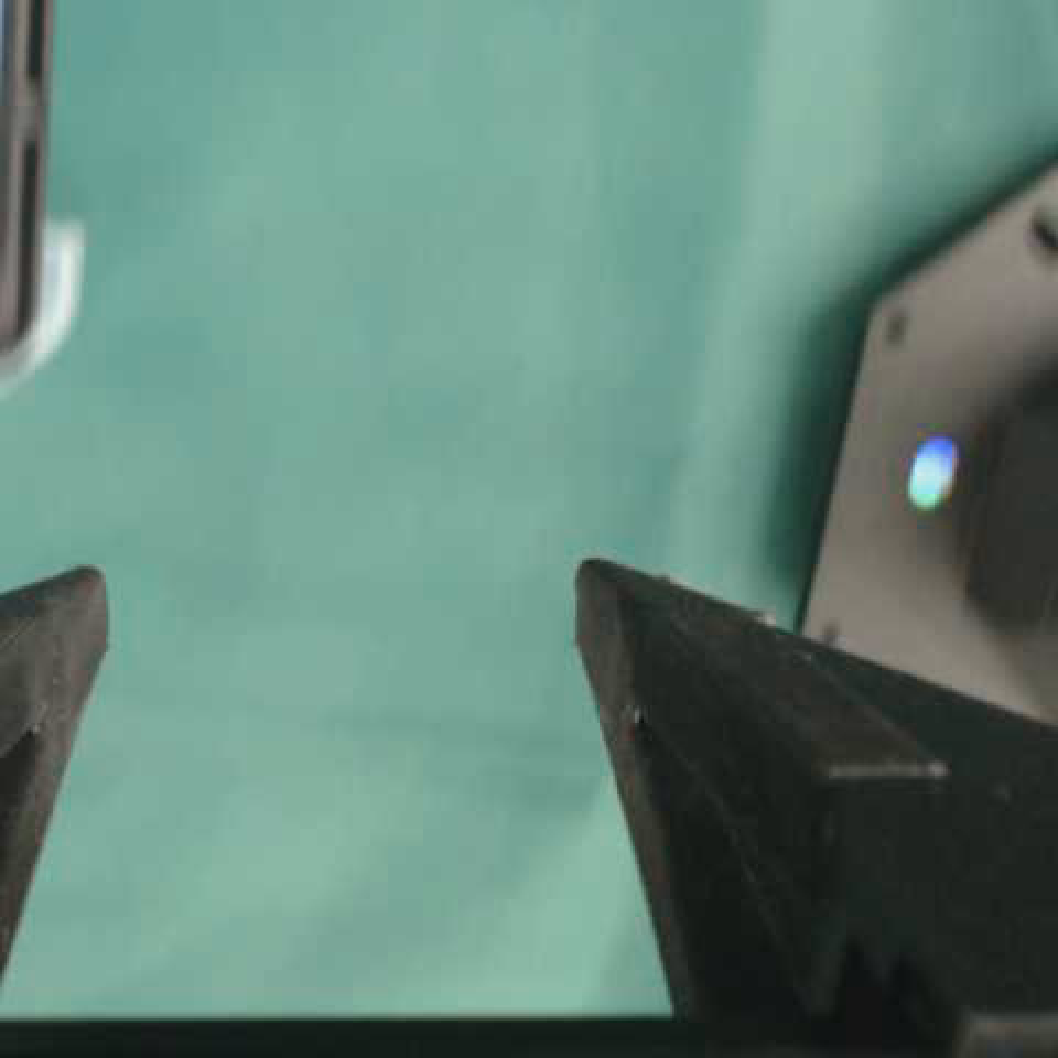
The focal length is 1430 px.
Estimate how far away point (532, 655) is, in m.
0.396
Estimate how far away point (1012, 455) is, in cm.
34.3
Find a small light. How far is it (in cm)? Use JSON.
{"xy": [948, 472], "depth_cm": 35.5}
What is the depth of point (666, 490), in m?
0.381
